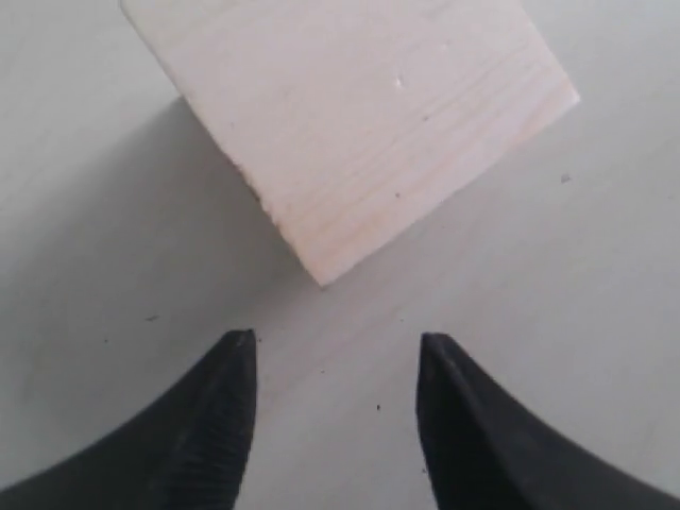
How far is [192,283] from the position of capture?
0.636 feet

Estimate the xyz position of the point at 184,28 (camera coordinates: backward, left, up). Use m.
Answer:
(-0.114, 0.033, 0.044)

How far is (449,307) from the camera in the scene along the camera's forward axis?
20.6 centimetres

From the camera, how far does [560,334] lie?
0.692 ft

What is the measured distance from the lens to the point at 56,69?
18.9 centimetres

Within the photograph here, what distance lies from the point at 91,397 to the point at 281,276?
0.261 ft

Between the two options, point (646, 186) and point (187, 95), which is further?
point (646, 186)

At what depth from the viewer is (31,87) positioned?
188 millimetres

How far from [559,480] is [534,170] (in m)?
0.164

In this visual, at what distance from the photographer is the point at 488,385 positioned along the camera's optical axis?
93 mm

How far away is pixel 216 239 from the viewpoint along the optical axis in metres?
0.195

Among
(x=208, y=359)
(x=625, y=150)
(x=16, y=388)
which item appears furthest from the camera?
(x=625, y=150)

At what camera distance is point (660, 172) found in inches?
8.55

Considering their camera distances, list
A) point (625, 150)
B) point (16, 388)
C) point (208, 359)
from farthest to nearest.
point (625, 150)
point (16, 388)
point (208, 359)

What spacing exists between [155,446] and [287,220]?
55mm

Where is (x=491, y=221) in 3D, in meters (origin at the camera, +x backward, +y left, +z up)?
(-0.208, -0.061, 0.004)

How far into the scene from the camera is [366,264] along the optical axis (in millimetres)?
202

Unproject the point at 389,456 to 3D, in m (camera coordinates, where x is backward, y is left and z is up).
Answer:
(-0.202, -0.020, -0.086)

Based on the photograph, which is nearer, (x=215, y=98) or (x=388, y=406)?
(x=215, y=98)

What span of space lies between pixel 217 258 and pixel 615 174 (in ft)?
0.534

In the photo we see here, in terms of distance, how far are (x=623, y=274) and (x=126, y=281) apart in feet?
0.636

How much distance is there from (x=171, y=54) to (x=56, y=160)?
0.328 feet
